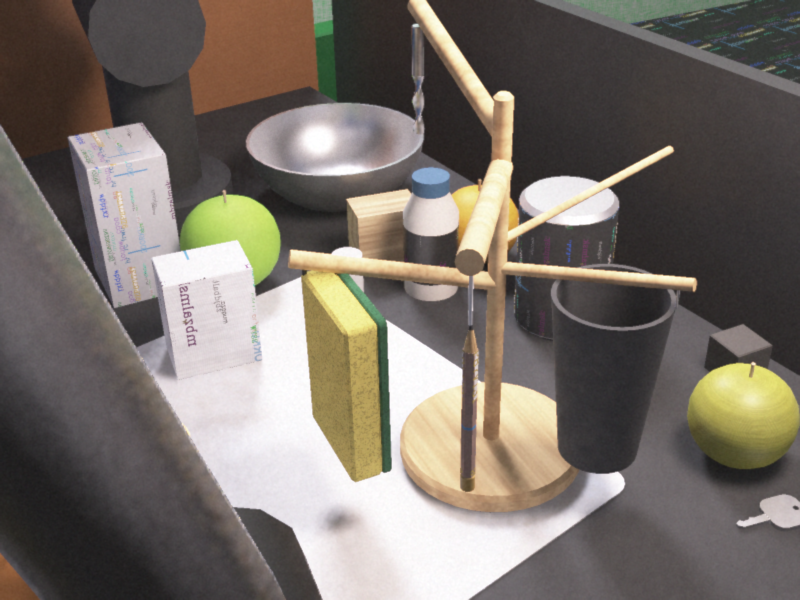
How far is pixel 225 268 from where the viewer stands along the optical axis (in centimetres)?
74.6

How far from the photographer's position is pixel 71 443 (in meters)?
0.286

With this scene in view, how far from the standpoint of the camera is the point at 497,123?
0.565 metres

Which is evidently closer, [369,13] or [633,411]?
[633,411]

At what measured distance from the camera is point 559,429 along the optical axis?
24.74 inches

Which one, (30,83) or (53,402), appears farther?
(30,83)

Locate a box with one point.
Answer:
[208,309]

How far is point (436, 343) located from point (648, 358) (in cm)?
25.8

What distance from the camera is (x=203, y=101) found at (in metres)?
1.202

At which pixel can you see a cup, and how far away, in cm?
(606, 366), 57.2 cm

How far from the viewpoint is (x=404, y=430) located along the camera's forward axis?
27.41 inches

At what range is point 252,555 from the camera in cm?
36.4

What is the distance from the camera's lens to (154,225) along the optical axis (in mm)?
837

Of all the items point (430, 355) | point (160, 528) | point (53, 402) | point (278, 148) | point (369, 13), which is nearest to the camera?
point (53, 402)

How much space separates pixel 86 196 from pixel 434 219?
280mm

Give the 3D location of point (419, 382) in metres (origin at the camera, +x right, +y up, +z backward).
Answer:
(0.014, -0.061, -0.763)

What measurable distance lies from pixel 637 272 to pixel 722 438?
129mm

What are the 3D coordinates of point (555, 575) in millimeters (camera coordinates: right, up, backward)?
(91, -162, -606)

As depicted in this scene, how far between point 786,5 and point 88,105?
381.2 cm
